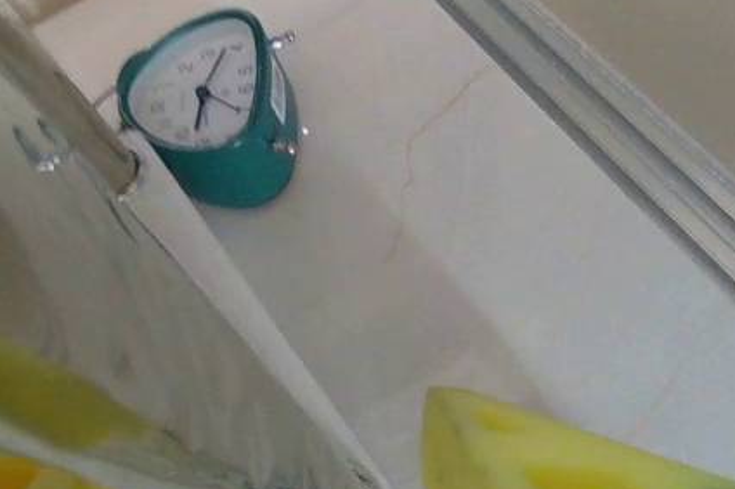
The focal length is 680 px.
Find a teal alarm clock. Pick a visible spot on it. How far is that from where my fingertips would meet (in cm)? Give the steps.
Where the fingertips would meet: at (281, 423), depth ≈ 9.4 cm
Teal alarm clock: at (208, 94), depth ≈ 32.0 cm
Ahead = object depth - fingertip depth = 32.0 - 9.4 = 22.6 cm
Right of the fingertips ≈ -3.1 cm
Down from the fingertips ≈ -7.4 cm
Total distance = √(ahead² + right² + down²) = √(22.6² + (-3.1)² + (-7.4)²) = 24.0 cm
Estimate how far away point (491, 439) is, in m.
0.075
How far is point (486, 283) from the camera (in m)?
0.302
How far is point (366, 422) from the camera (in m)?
0.285
